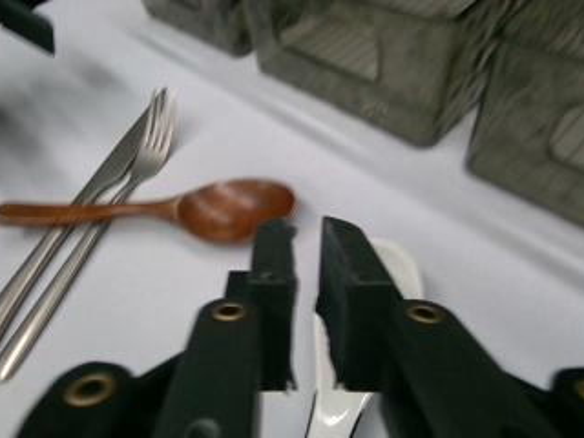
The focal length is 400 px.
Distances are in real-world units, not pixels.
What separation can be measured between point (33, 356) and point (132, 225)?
8.4 centimetres

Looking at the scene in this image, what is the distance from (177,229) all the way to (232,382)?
0.584 feet

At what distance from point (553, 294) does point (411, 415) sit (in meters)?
0.144

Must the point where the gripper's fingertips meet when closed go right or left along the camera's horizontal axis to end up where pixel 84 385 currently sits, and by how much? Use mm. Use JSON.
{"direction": "left", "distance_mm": 31}

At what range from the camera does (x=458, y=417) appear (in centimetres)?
5.0

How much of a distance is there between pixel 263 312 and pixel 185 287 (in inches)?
5.30

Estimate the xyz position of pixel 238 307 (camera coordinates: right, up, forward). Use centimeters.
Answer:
(-1.0, -1.6, 7.0)

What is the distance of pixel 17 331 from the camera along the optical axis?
0.192 meters

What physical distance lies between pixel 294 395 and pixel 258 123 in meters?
0.174

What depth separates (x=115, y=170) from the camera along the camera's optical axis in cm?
25.3

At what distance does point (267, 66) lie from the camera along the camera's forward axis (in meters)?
0.287

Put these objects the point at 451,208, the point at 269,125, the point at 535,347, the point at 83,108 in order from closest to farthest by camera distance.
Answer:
the point at 535,347
the point at 451,208
the point at 269,125
the point at 83,108

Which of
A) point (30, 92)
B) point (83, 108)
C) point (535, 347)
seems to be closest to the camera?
point (535, 347)

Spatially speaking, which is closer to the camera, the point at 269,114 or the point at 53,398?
the point at 53,398

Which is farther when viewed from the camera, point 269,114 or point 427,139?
point 269,114

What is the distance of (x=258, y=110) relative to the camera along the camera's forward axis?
0.275m

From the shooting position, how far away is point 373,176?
224mm

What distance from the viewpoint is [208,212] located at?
0.672 feet

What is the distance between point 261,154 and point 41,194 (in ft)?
0.501

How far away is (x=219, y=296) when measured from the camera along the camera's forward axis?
0.632ft

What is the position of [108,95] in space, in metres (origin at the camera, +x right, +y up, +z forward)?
(-0.152, 0.102, 0.317)

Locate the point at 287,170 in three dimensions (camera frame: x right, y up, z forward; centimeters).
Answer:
(-0.3, 2.9, 23.6)

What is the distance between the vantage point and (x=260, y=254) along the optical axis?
0.084 metres

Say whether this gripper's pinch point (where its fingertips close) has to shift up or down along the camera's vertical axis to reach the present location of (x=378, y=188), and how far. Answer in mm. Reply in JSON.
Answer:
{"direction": "up", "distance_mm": 23}

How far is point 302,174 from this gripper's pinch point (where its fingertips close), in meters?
0.125

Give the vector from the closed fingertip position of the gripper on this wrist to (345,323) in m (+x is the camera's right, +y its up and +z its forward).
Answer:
(0.009, -0.013, -0.038)
